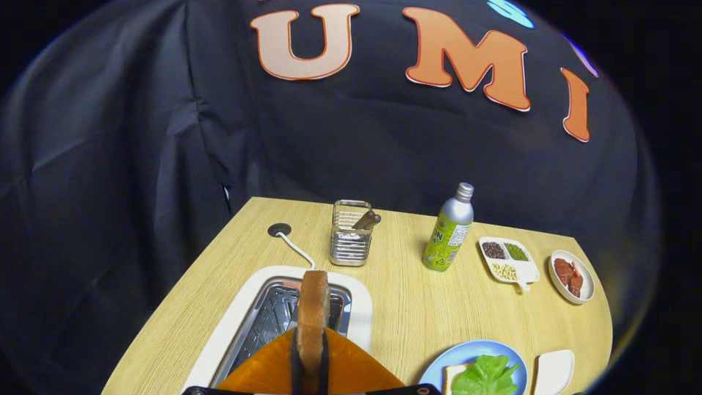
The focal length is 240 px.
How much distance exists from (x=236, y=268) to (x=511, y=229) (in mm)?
754

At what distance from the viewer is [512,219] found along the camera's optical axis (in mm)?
671

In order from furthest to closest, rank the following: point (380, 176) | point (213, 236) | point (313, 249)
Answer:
point (213, 236), point (380, 176), point (313, 249)

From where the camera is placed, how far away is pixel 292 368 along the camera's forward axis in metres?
0.075

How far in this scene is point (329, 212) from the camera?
60.7 cm

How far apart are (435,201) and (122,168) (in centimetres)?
90.2

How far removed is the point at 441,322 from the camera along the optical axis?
1.073 feet

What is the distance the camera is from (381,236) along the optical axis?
21.08 inches

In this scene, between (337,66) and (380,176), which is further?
(380,176)

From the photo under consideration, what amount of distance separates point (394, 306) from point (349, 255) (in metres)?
0.131

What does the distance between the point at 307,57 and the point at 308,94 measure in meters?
0.132

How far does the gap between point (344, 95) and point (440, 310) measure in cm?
61.4

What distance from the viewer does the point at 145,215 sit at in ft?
1.703

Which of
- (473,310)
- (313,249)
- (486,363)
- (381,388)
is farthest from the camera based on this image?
(313,249)

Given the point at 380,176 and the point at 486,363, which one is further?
the point at 380,176

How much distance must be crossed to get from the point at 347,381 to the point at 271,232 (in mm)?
474

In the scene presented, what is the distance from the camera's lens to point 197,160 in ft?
2.179

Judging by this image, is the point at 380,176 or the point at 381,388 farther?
the point at 380,176

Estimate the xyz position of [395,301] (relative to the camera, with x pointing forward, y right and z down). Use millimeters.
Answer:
(365, 81, 194)

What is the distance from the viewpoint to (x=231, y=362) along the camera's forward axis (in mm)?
118

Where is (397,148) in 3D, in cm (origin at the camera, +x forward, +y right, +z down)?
(65.7, 13.3, -15.8)

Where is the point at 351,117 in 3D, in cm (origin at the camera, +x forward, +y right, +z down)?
(64.0, 0.8, -25.5)

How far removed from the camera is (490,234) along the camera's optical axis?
0.586 meters
